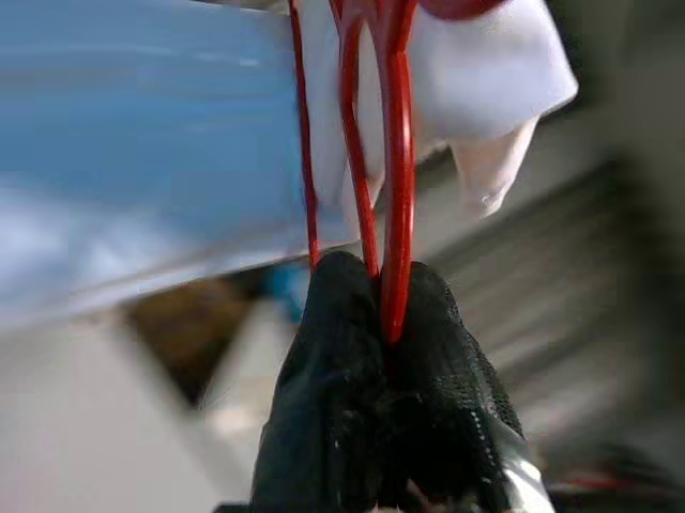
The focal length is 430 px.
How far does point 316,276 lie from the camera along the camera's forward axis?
0.072m

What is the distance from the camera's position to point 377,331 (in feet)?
0.210

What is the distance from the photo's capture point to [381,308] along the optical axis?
2.66 inches

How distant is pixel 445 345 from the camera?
0.205 feet

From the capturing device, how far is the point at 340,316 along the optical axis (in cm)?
6.3

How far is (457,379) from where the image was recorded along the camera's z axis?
0.195 ft

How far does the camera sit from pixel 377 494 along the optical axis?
5.9 centimetres
